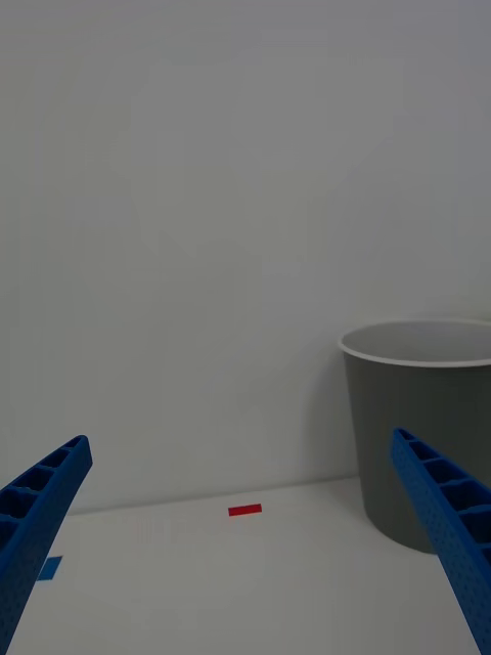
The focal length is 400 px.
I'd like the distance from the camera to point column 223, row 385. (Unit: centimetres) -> 55.8 cm
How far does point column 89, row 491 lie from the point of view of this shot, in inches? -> 22.7 in
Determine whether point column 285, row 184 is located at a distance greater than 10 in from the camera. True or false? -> true
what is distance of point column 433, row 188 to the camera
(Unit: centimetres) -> 52.8 cm
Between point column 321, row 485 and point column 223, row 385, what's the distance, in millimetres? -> 215 mm
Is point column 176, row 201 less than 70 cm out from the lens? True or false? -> true
